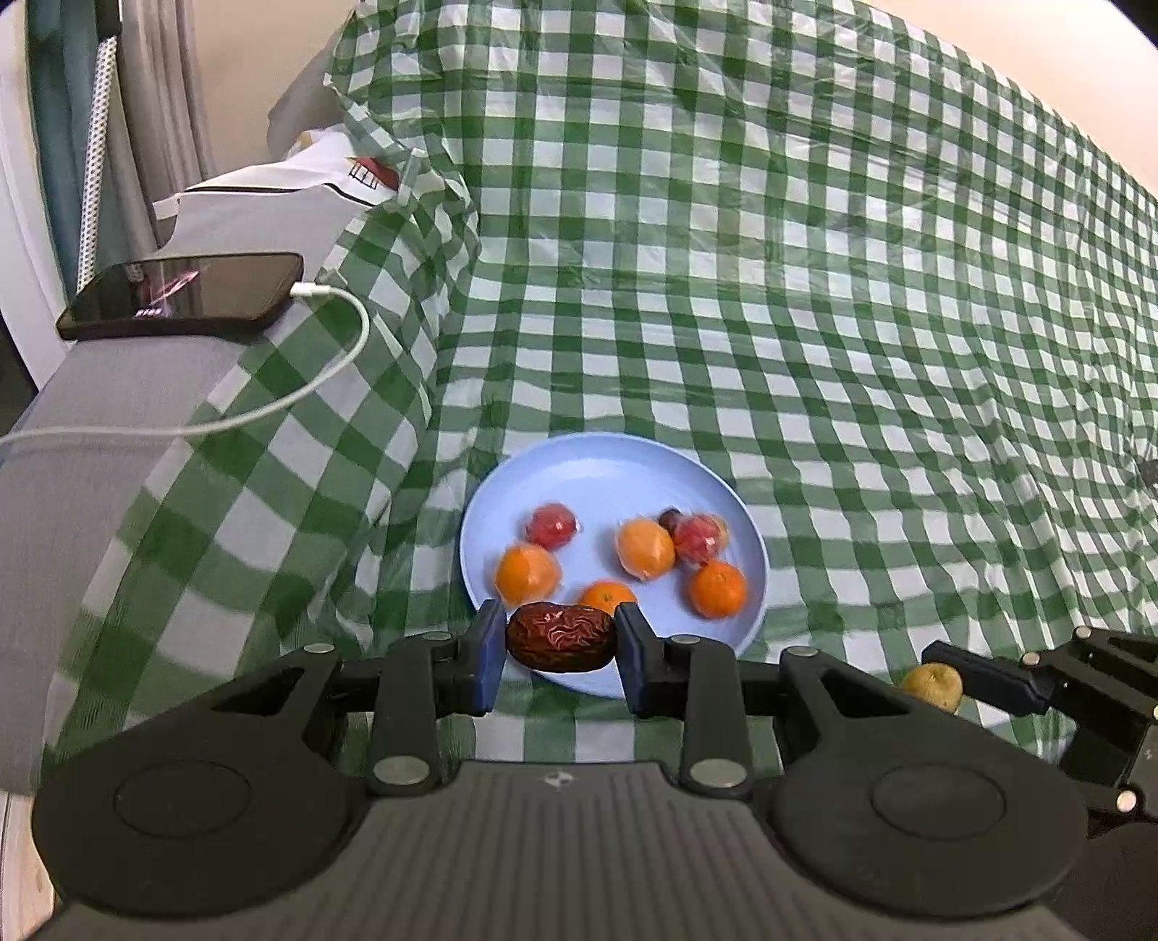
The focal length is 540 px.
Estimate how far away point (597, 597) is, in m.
0.303
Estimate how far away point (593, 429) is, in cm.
43.4
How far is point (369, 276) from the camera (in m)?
0.345
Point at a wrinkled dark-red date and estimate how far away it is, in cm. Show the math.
Position in the image: (561, 638)
Opposite edges: (561, 604), (561, 673)
Size in the image = 673 - 604 = 69 px
True size ≈ 1.8 cm
Depth = focal length · true size / size in the image = 540 · 1.8 / 69 = 14.1 cm
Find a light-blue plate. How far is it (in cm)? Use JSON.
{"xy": [616, 478], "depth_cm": 39.2}
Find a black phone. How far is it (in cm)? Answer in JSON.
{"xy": [182, 294], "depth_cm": 24.1}
